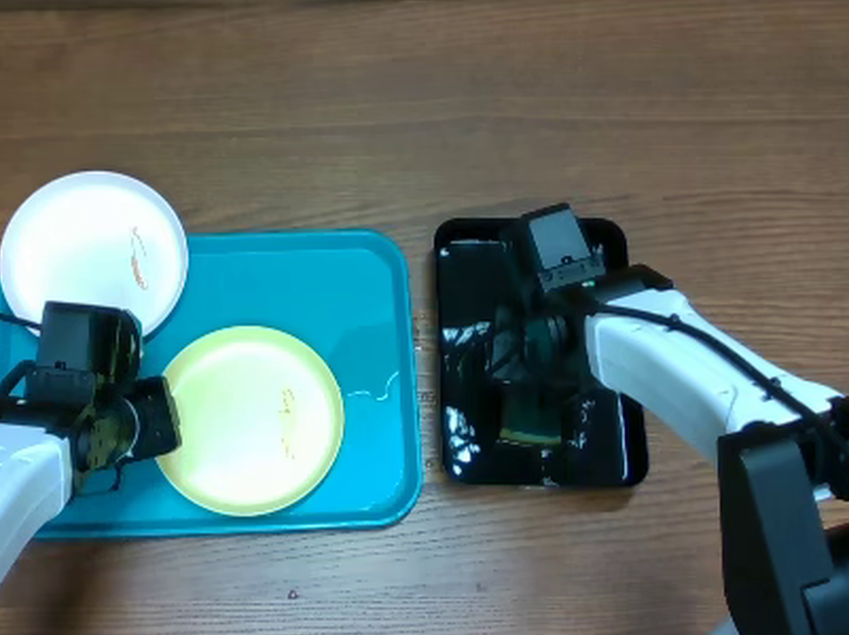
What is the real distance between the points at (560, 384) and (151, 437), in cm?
35.3
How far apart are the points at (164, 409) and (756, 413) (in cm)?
47.1
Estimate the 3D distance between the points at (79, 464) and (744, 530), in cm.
40.9
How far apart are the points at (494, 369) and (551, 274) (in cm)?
14.0
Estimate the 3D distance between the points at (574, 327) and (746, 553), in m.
0.217
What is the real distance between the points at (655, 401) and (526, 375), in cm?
24.7
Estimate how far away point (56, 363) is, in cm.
70.2
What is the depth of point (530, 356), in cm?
79.9
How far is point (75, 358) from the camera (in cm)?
70.2
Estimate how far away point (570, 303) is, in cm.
65.6
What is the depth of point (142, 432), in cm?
80.9
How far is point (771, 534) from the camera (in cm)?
45.5
